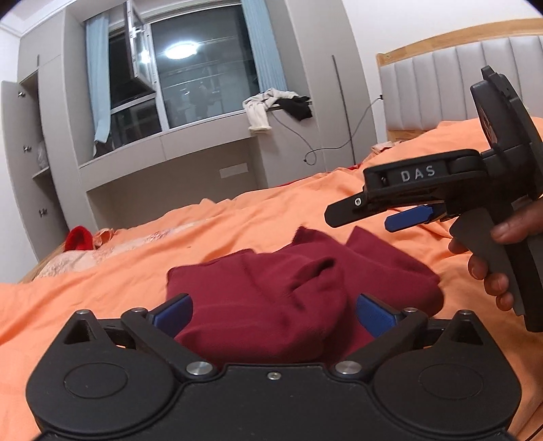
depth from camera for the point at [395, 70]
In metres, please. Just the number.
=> 1.20
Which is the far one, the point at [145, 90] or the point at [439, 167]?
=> point at [145, 90]
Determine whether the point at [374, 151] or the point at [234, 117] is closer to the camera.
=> point at [374, 151]
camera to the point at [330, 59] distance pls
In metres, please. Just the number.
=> 1.73
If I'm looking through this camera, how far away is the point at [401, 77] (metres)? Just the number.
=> 1.18
